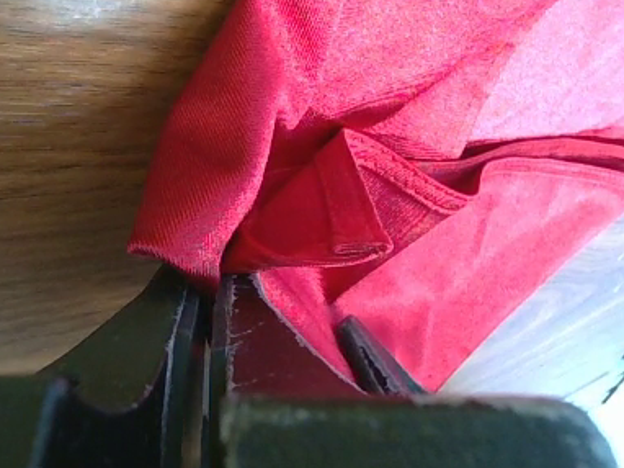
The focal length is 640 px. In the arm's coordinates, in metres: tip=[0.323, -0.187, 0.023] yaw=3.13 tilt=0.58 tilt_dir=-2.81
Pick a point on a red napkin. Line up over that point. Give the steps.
Red napkin: pixel (458, 77)
Spot straight below the gripper: (191, 224)
Gap right in the image ≈ 0.081 m
Gap up in the image ≈ 0.018 m
Image right, in the arm's axes = (cos(yaw), sin(yaw)) = (cos(3.13), sin(3.13)) = (-1.000, 0.012)
Image up, in the arm's axes = (-sin(yaw), cos(yaw)) = (-0.012, -1.000)
Move = gap right · image right + gap up · image up = 0.081 · (-1.000, 0.012) + 0.018 · (-0.012, -1.000) = (-0.081, -0.017) m
Target = tip + move = (0.323, -0.187) + (-0.081, -0.017) = (0.242, -0.204) m
Length of the move = √((-0.081)² + (-0.017)²) = 0.083 m
Lined up already (within 0.02 m)? 0.083 ≥ 0.02, so no
